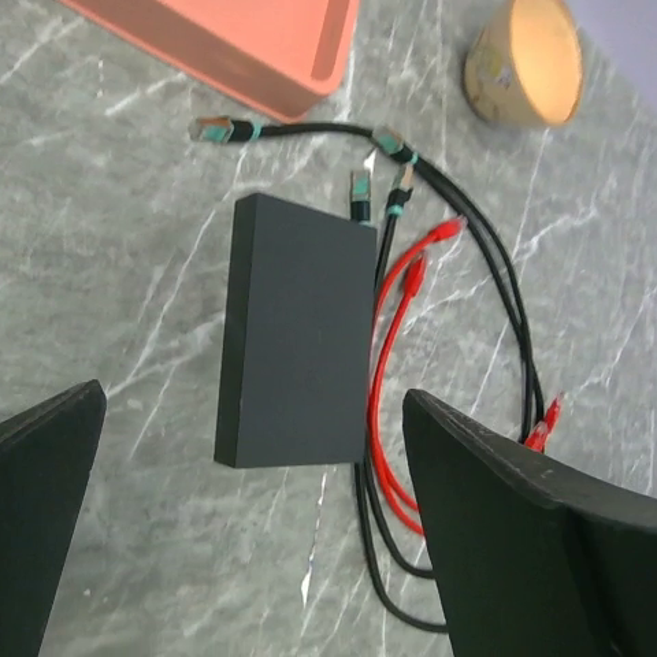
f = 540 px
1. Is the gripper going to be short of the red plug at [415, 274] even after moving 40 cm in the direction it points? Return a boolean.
False
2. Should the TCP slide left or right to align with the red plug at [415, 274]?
Right.
